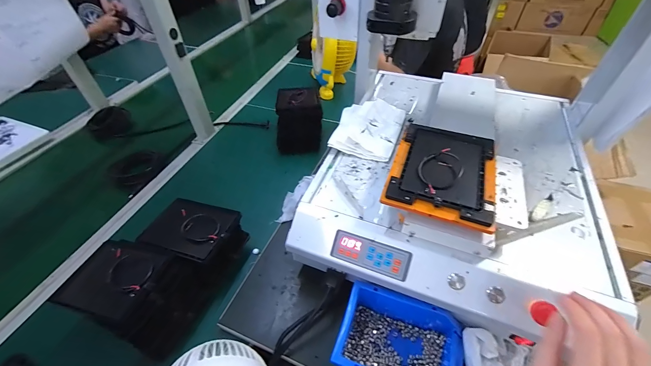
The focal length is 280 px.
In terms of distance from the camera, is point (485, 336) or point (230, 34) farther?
point (230, 34)

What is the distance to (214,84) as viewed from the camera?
5.132 feet

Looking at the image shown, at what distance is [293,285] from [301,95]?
0.53m

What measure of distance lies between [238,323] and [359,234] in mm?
273

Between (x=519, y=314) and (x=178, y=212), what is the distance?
0.60 m

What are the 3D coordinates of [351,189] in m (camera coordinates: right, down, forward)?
(0.044, 0.011, 0.485)

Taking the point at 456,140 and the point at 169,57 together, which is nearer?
the point at 456,140

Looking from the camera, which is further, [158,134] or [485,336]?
[158,134]

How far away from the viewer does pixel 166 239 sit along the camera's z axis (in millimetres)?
548

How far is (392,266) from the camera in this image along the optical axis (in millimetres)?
414

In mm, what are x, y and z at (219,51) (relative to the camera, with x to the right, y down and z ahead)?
(-576, -712, 1540)

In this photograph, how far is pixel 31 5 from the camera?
45.1cm

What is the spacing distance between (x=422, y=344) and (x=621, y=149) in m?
1.07

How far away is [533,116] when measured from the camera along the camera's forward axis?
639mm

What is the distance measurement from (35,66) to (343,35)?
0.58m

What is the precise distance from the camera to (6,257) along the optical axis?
0.64m

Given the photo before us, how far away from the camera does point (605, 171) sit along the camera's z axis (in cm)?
99.5

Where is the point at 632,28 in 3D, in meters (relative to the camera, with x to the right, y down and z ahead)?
(0.553, -0.278, 0.511)

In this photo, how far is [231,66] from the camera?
1.67 m

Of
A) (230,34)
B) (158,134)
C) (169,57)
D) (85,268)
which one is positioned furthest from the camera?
(230,34)

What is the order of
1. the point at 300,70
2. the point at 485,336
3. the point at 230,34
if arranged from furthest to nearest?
the point at 230,34 > the point at 300,70 > the point at 485,336

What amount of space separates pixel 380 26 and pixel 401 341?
1.687 feet

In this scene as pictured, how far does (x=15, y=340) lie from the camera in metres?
0.51
